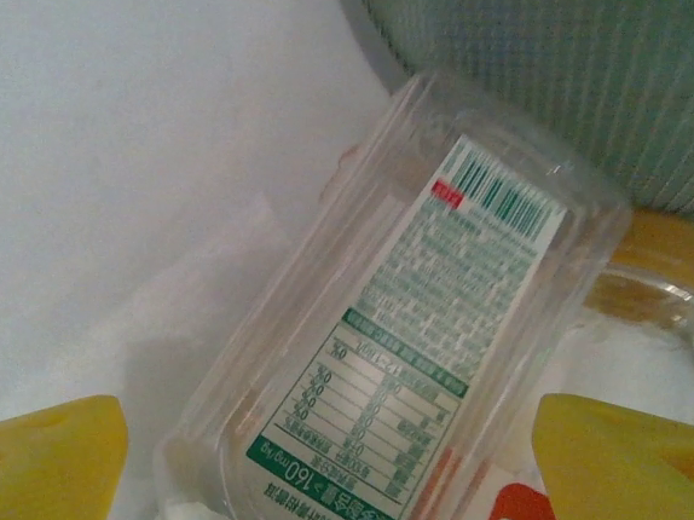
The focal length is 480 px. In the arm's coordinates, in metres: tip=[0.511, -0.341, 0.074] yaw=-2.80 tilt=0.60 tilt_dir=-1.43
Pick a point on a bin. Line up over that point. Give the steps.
Bin: pixel (539, 62)
Spot straight below the gripper: (330, 419)
Error right in the image ≈ 0.041 m
Error up in the image ≈ 0.070 m
Image right, in the arm's axes = (cos(yaw), sin(yaw)) = (cos(-2.80), sin(-2.80)) = (-0.942, -0.335)
Image up, in the arm's axes = (-sin(yaw), cos(yaw)) = (0.335, -0.942)
Move = error right · image right + error up · image up = 0.041 · (-0.942, -0.335) + 0.070 · (0.335, -0.942) = (-0.015, -0.080) m
New position = tip + move = (0.511, -0.341) + (-0.015, -0.080) = (0.496, -0.421) m
Distance to move = √((-0.015)² + (-0.080)²) = 0.081 m
Already lined up (within 0.02 m)? 0.081 ≥ 0.02, so no
